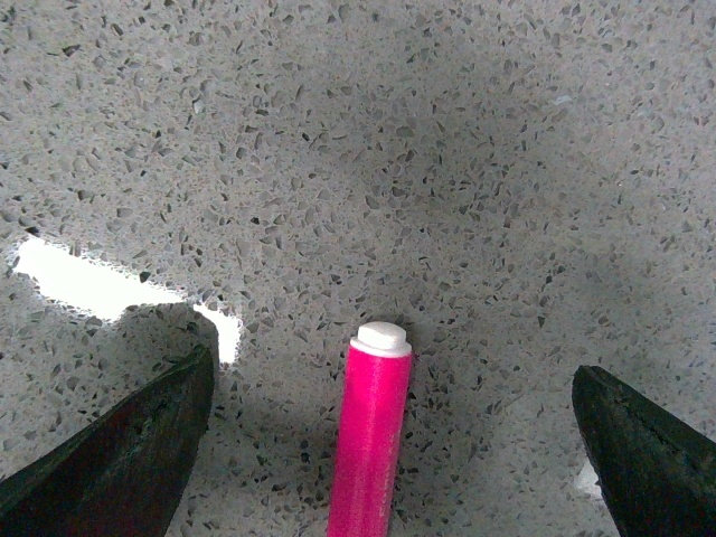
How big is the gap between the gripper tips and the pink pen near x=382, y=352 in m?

approximately 0.006 m

